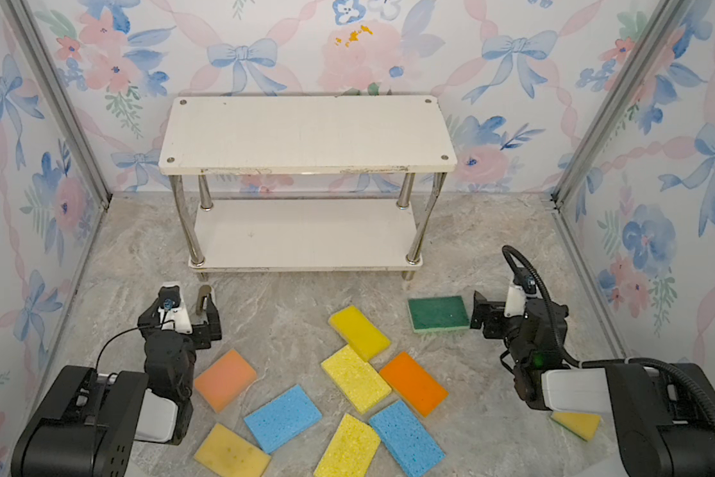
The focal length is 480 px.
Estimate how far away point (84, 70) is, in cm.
99.6
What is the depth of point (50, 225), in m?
1.033
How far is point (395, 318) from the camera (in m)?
1.010
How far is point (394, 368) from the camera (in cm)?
93.3
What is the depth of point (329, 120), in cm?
88.6
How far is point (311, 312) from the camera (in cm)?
101.7
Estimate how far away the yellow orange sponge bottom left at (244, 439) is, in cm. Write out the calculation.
Edge pixels: (218, 422), (271, 456)
True span: about 11.1 cm
Span in pixels = sqrt((271 - 218)^2 + (456 - 422)^2) = 63 px
Distance from the camera = focal length * true span / span in pixels = 480 * 11.1 / 63 = 84.6 cm
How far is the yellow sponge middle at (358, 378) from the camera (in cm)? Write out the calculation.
Edge pixels: (336, 352), (380, 404)
True span: about 12.4 cm
Span in pixels = sqrt((380 - 336)^2 + (404 - 352)^2) = 68 px
Distance from the camera = focal length * true span / span in pixels = 480 * 12.4 / 68 = 87.5 cm
